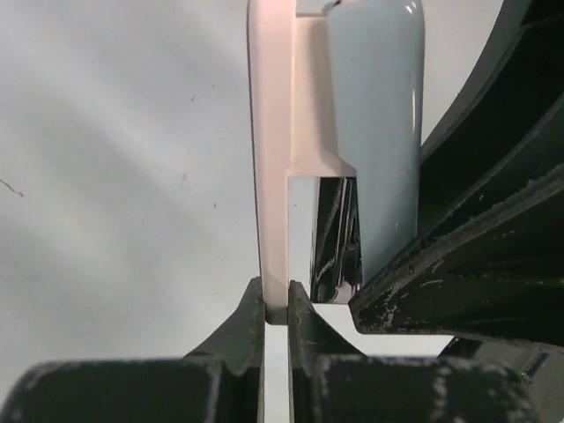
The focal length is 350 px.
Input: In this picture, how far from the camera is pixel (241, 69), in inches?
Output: About 8.9 in
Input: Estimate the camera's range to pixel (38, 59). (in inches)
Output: About 7.8 in
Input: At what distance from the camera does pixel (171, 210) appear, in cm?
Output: About 22.7 cm
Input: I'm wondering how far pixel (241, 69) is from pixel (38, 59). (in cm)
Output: About 11.8 cm
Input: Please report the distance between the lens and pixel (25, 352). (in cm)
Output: About 21.6 cm
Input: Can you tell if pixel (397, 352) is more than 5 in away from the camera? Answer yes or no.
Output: Yes
